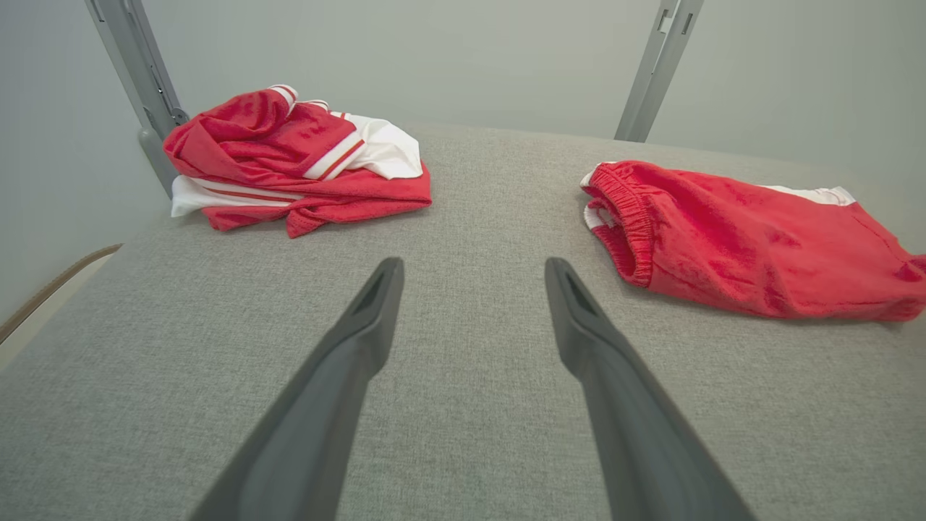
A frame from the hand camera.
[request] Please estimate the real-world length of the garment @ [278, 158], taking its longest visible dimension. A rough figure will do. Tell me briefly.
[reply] 8 in or so.
